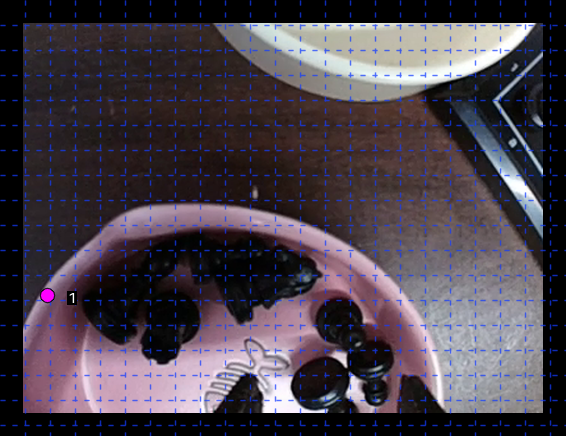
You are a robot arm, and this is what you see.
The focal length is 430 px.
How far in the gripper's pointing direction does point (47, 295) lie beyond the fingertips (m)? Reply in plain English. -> Point (47, 295) is 0.007m ahead.
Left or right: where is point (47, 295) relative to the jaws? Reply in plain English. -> The answer is left.
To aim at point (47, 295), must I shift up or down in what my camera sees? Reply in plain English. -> Direction: up.
